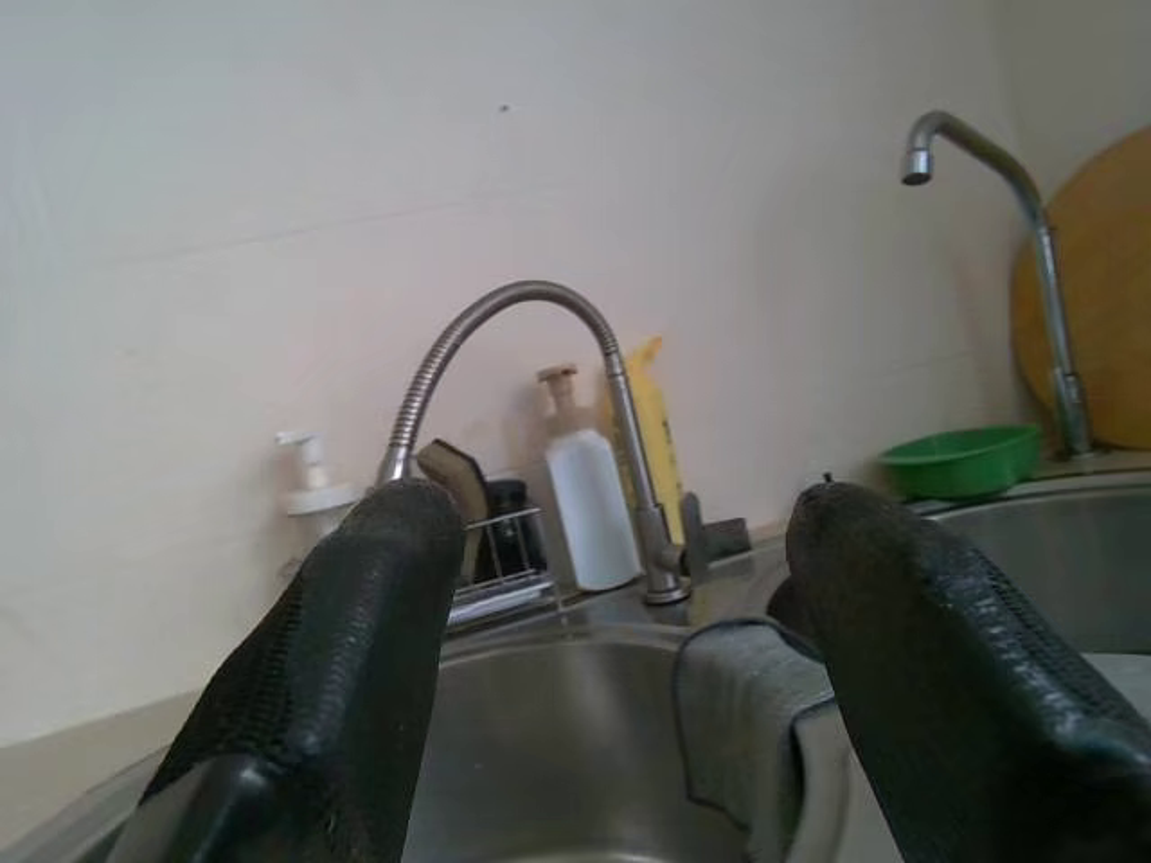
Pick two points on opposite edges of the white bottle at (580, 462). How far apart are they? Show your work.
Physical size ≈ 19.0 cm
Edge pixels: (555, 366), (612, 586)
Size in pixels = sqrt((612 - 555)^2 + (586 - 366)^2) = 227 px
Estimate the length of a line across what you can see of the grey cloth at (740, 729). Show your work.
Physical size ≈ 11.2 cm
Edge pixels: (719, 807), (770, 622)
Size in pixels = sqrt((770 - 719)^2 + (807 - 622)^2) = 192 px
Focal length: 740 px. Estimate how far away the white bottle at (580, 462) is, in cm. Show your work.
Distance from the camera = focal length * physical size / size in pixels = 740 * 19.0 / 227 = 61.9 cm
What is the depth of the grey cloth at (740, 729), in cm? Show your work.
Distance from the camera = focal length * physical size / size in pixels = 740 * 11.2 / 192 = 43.2 cm
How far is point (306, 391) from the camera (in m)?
0.608
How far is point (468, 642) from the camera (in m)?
0.560
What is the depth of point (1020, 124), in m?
0.836
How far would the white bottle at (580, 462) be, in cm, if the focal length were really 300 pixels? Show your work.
Distance from the camera = focal length * physical size / size in pixels = 300 * 19.0 / 227 = 25.1 cm
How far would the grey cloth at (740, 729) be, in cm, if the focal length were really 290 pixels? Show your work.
Distance from the camera = focal length * physical size / size in pixels = 290 * 11.2 / 192 = 16.9 cm
